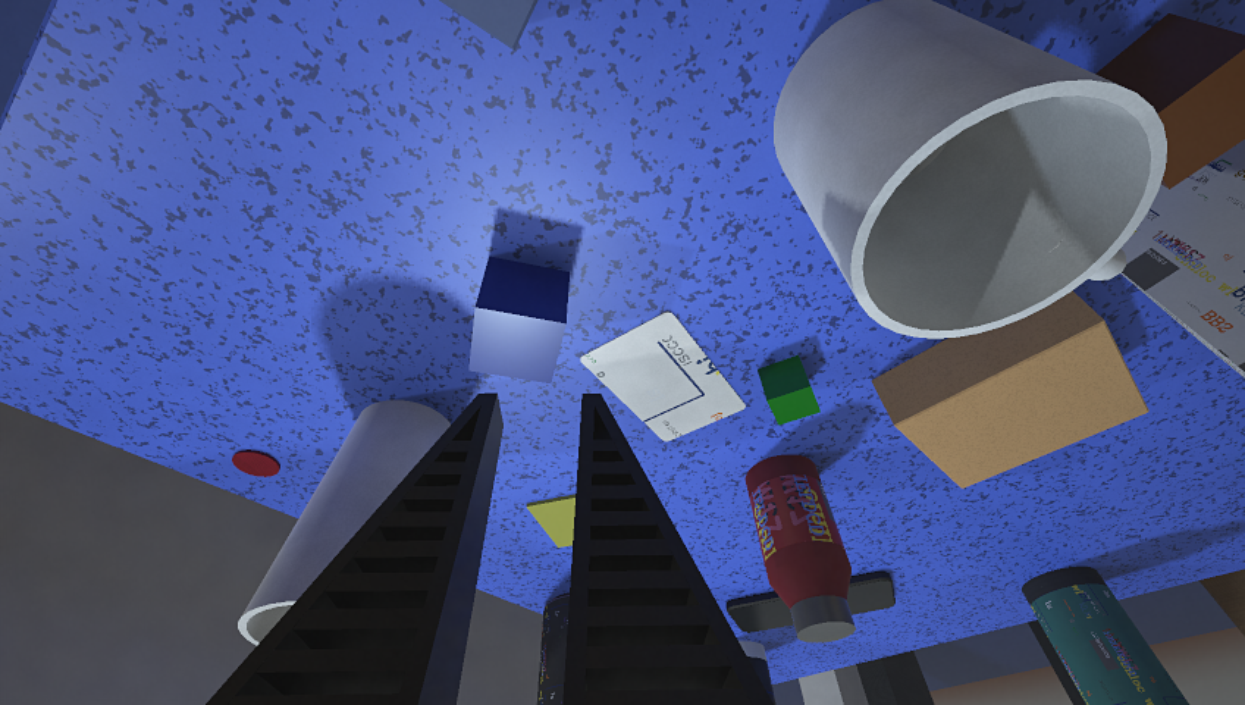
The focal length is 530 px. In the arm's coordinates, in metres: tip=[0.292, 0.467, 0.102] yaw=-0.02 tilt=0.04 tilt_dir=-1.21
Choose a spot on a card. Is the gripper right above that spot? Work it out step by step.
Card: at (664, 378)
Spot straight below the gripper: (564, 186)
Offset right in the image ≈ 0.047 m
Offset up in the image ≈ -0.107 m
Image right, in the arm's axes = (cos(yaw), sin(yaw)) = (cos(-0.02), sin(-0.02)) = (1.000, -0.020)
Image up, in the arm's axes = (-sin(yaw), cos(yaw)) = (0.020, 1.000)
Move = offset right × image right + offset up × image up = 0.047 × (1.000, -0.020) + (-0.107) × (0.020, 1.000) = (0.045, -0.108) m
Target = tip + move = (0.292, 0.467) + (0.045, -0.108) = (0.337, 0.359) m
Length of the move = √(0.045² + (-0.108)²) = 0.117 m
Lined up (within 0.02 m)? 0.117 ≥ 0.02, so no
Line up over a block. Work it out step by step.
Block: at (518, 320)
Spot straight below the gripper: (564, 186)
Offset right in the image ≈ -0.018 m
Offset up in the image ≈ -0.038 m
Image right, in the arm's axes = (cos(yaw), sin(yaw)) = (cos(-0.02), sin(-0.02)) = (1.000, -0.020)
Image up, in the arm's axes = (-sin(yaw), cos(yaw)) = (0.020, 1.000)
Move = offset right × image right + offset up × image up = -0.018 × (1.000, -0.020) + (-0.038) × (0.020, 1.000) = (-0.019, -0.038) m
Target = tip + move = (0.292, 0.467) + (-0.019, -0.038) = (0.273, 0.429) m
Length of the move = √((-0.019)² + (-0.038)²) = 0.042 m
Lined up already (within 0.02 m)? 0.042 ≥ 0.02, so no
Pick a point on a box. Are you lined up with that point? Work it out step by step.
Box: at (1012, 391)
Spot straight below the gripper: (564, 186)
Offset right in the image ≈ 0.206 m
Offset up in the image ≈ -0.086 m
Image right, in the arm's axes = (cos(yaw), sin(yaw)) = (cos(-0.02), sin(-0.02)) = (1.000, -0.020)
Image up, in the arm's axes = (-sin(yaw), cos(yaw)) = (0.020, 1.000)
Move = offset right × image right + offset up × image up = 0.206 × (1.000, -0.020) + (-0.086) × (0.020, 1.000) = (0.204, -0.090) m
Target = tip + move = (0.292, 0.467) + (0.204, -0.090) = (0.496, 0.377) m
Length of the move = √(0.204² + (-0.090)²) = 0.223 m
Lined up (within 0.02 m)? 0.223 ≥ 0.02, so no
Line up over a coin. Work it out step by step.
Coin: at (256, 463)
Spot straight below the gripper: (564, 186)
Offset right in the image ≈ -0.193 m
Offset up in the image ≈ -0.176 m
Image right, in the arm's axes = (cos(yaw), sin(yaw)) = (cos(-0.02), sin(-0.02)) = (1.000, -0.020)
Image up, in the arm's axes = (-sin(yaw), cos(yaw)) = (0.020, 1.000)
Move = offset right × image right + offset up × image up = -0.193 × (1.000, -0.020) + (-0.176) × (0.020, 1.000) = (-0.197, -0.172) m
Target = tip + move = (0.292, 0.467) + (-0.197, -0.172) = (0.095, 0.295) m
Length of the move = √((-0.197)² + (-0.172)²) = 0.262 m
Lined up already (within 0.02 m)? 0.262 ≥ 0.02, so no
